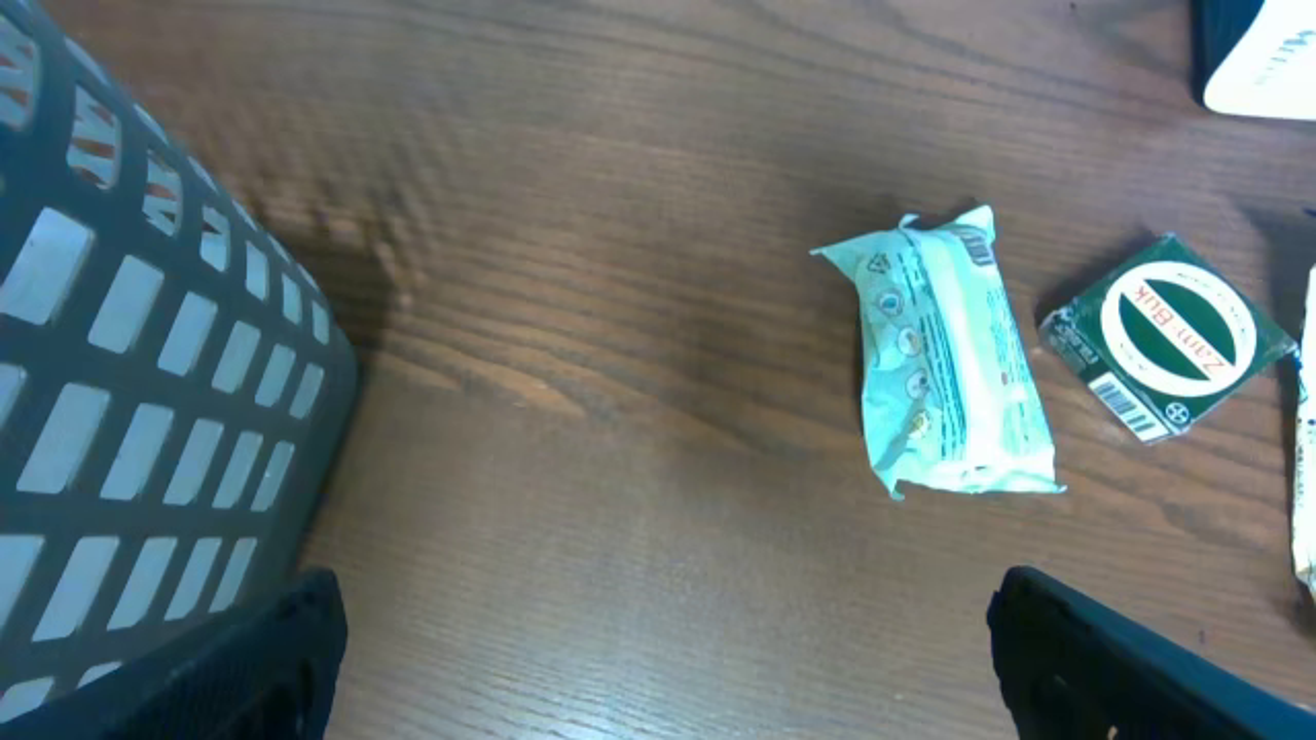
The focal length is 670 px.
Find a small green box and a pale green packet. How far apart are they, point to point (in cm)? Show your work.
Small green box: at (1162, 338), depth ~ 26.0 cm
Pale green packet: at (957, 434), depth ~ 24.7 cm
Difference in the image plane ~ 9.5 cm
Depth difference = 26.0 - 24.7 = 1.3 cm
Distance = sqrt(difference in the image plane**2 + depth difference**2) = sqrt(9.5**2 + 1.3**2) = 9.6 cm
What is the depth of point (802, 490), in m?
0.28
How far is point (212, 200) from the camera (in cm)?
20.0
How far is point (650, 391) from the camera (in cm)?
30.0
